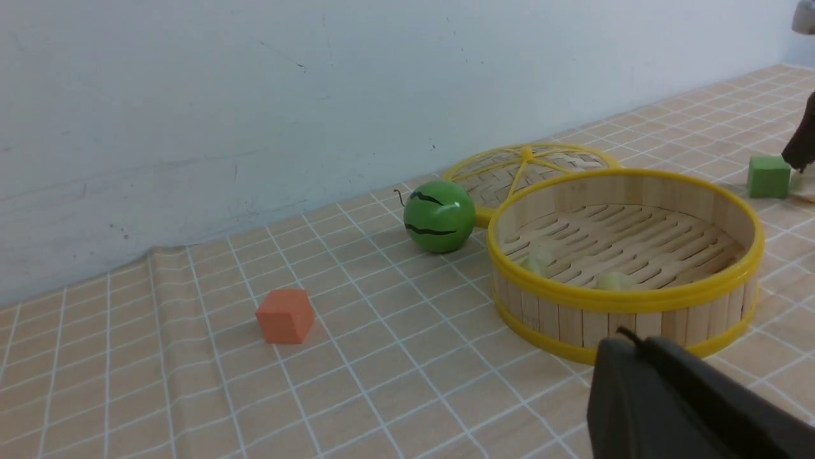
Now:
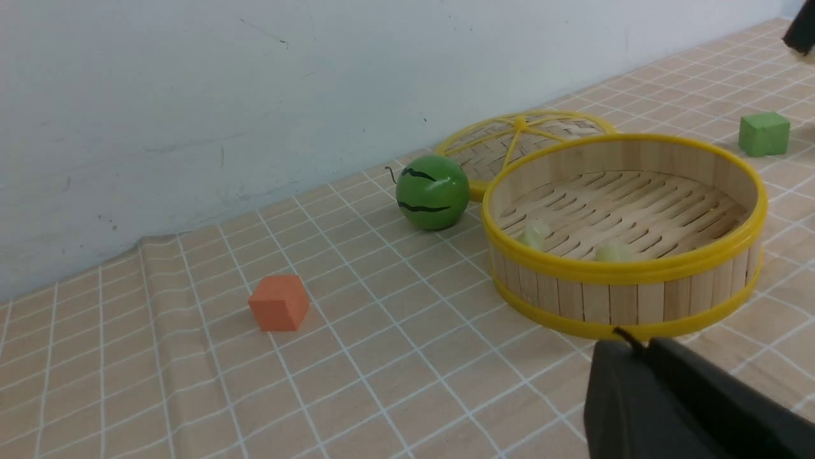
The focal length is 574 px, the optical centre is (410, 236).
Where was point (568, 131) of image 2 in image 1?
[573, 164]
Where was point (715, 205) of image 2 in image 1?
[714, 242]
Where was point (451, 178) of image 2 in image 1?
[458, 204]
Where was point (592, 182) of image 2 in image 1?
[595, 213]
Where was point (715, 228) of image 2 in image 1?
[713, 263]
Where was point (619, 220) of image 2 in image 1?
[620, 252]
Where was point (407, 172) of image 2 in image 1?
[416, 195]
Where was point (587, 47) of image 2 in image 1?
[594, 84]
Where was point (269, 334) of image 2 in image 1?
[273, 346]
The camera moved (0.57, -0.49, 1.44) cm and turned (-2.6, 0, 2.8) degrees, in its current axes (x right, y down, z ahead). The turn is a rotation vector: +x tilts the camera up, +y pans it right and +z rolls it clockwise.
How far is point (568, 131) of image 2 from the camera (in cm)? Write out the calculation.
Match in image 1: (573, 164)
Lens distortion: small
Without the rotation = (573, 164) rotated by (2.6, 0, -2.8) degrees = (570, 129)
Parallax in x = 570 − 568 = 2 px, too small to triangulate
Estimated depth ≈ 66.5 cm
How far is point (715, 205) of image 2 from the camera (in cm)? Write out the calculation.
Match in image 1: (714, 242)
Lens distortion: small
Without the rotation = (714, 242) rotated by (2.6, 0, -2.8) degrees = (714, 201)
Parallax in y = 201 − 205 = -4 px, too small to triangulate
Estimated depth ≈ 48.2 cm
